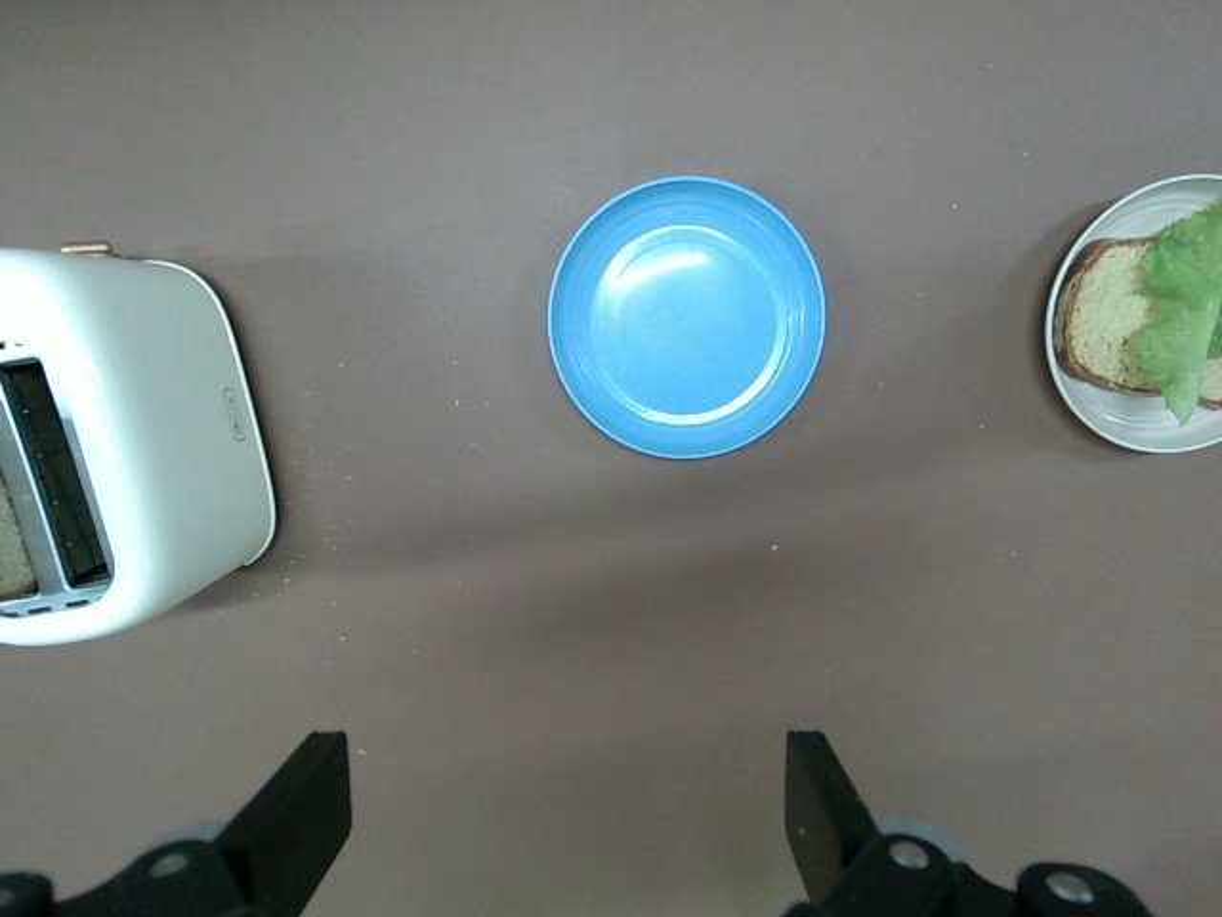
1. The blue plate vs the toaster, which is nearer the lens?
toaster
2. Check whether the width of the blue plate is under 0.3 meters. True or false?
True
